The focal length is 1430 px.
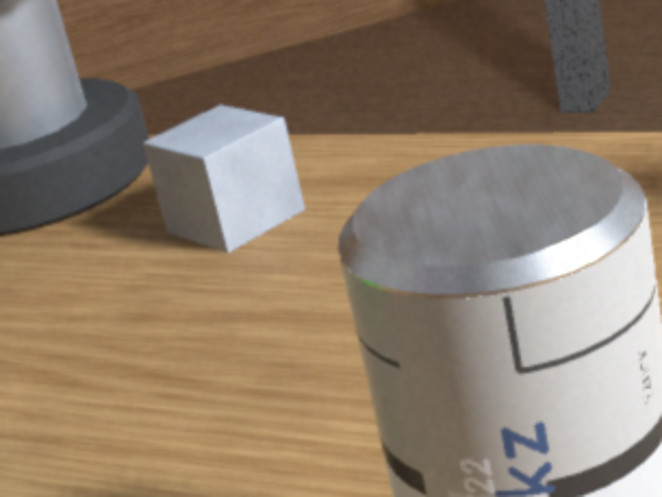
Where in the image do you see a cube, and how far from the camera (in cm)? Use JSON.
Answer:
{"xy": [224, 176], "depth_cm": 59.1}

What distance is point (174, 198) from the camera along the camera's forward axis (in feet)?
2.014

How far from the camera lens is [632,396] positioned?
11.72 inches

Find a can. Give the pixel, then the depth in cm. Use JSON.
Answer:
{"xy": [528, 430], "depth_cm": 29.1}

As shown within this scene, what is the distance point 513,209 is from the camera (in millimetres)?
299

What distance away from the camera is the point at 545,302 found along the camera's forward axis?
0.279 m

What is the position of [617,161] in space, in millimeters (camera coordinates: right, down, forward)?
(121, -37, 604)

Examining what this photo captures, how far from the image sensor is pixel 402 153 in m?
0.660

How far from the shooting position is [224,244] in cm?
60.0

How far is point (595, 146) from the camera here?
2.042ft

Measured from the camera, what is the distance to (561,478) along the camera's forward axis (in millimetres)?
297
